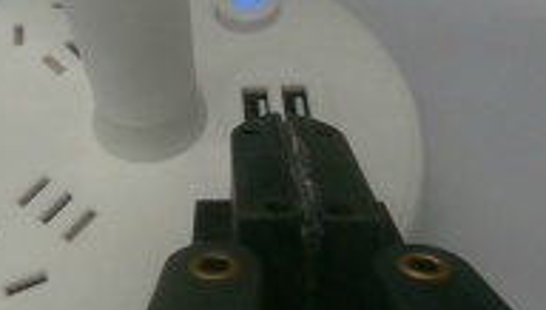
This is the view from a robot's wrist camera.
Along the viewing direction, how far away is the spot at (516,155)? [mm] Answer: 168 mm.
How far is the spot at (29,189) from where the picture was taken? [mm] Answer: Looks like 121 mm.
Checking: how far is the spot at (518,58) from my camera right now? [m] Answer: Roughly 0.189 m from the viewpoint.
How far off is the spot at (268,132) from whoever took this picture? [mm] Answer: The spot at (268,132) sits about 99 mm away.
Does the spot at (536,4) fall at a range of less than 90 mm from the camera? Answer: no
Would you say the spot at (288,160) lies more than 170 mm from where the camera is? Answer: no
